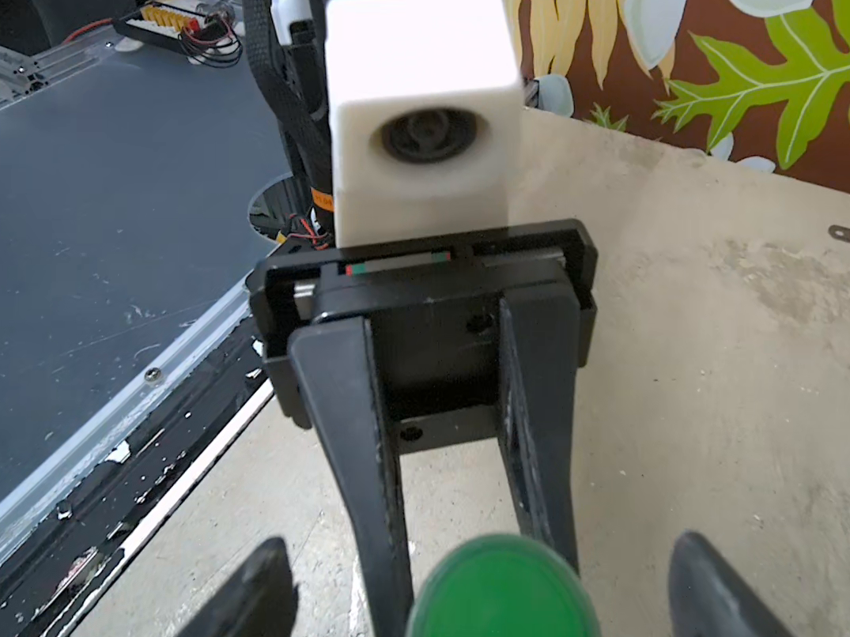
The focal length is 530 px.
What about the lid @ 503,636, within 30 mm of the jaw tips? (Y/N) Y.
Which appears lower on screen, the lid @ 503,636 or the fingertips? The lid @ 503,636.
